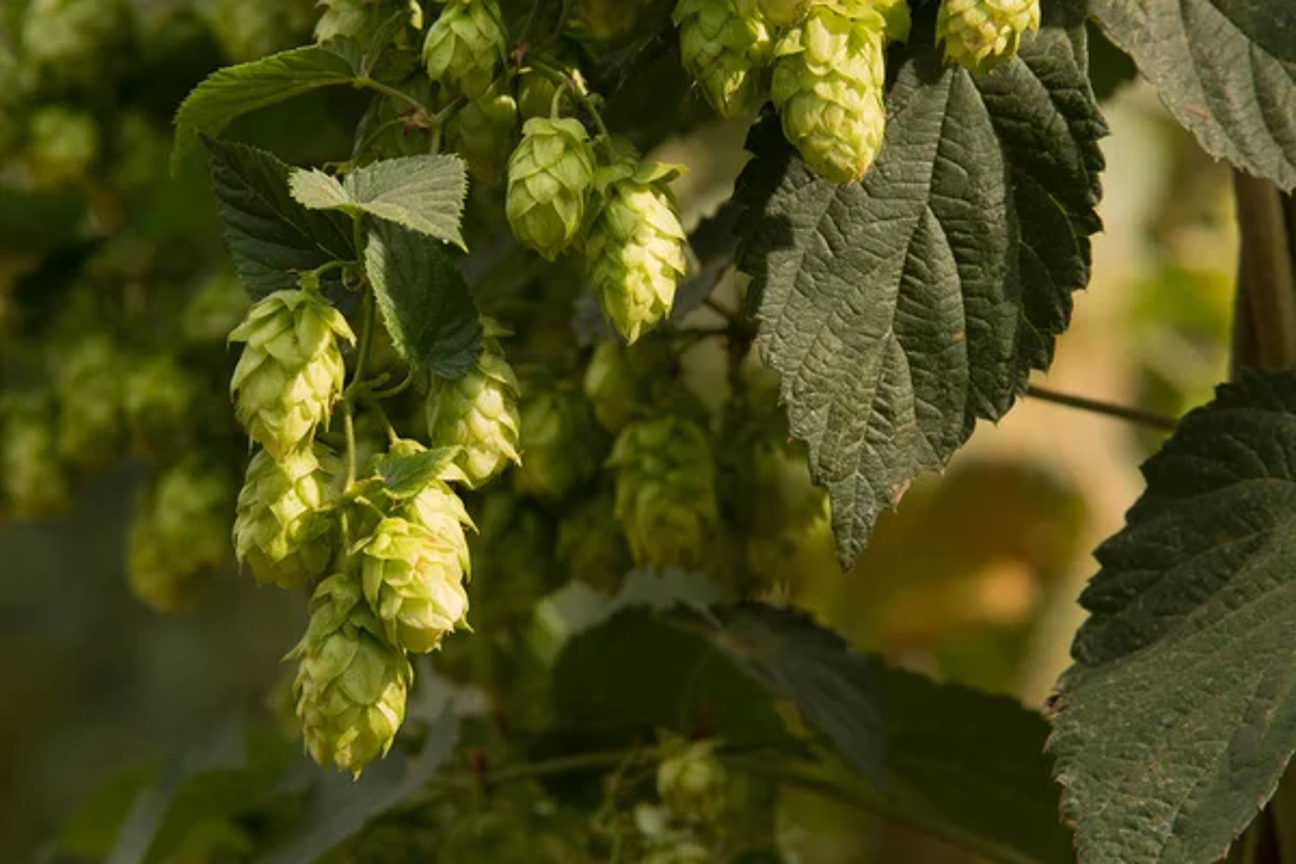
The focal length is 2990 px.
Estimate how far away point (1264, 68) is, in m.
0.636
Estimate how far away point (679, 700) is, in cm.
82.2
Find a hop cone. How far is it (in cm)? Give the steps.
Position in the image: (348, 679)
Edges: (340, 575), (355, 774)
Apparent size = √((355 − 340)² + (774 − 575)²) = 200 px
Actual size ≈ 3.8 cm
Depth = focal length × actual size ÷ apparent size = 2990 × 3.8 ÷ 200 = 56.8 cm
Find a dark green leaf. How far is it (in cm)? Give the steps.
Position in the image: (923, 268)
Edges: (815, 476), (1053, 27)
Apparent size = √((1053 − 815)² + (476 − 27)²) = 508 px
Actual size ≈ 10.5 cm
Depth = focal length × actual size ÷ apparent size = 2990 × 10.5 ÷ 508 = 61.8 cm
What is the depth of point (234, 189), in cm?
61.9
